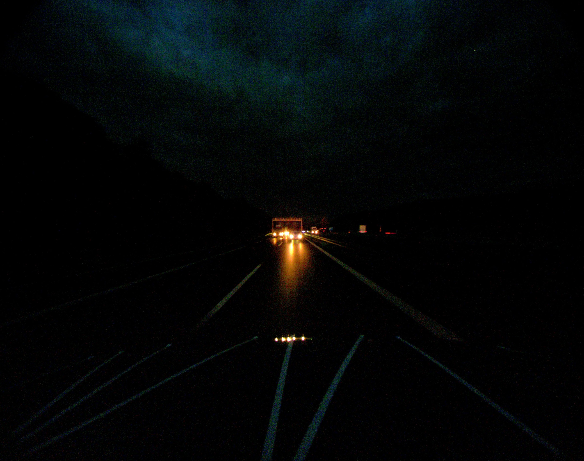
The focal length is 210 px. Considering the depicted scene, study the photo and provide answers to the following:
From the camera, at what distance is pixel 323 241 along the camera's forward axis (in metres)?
24.4

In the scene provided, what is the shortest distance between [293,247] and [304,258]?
7689mm

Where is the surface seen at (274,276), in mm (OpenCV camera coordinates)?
(-664, 1599, 7542)

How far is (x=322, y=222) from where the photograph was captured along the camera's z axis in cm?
2300

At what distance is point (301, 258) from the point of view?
1184cm

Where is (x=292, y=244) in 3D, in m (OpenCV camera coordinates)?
(-0.03, 1.34, 23.55)

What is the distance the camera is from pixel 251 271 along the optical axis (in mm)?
8658

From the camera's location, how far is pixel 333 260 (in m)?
10.9

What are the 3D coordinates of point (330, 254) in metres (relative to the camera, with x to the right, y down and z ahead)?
(2.45, 1.44, 13.53)

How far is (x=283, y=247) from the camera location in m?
19.3

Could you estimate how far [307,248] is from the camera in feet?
58.2

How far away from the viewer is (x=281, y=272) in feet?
26.8

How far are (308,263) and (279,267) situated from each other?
167 cm

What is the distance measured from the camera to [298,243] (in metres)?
24.6
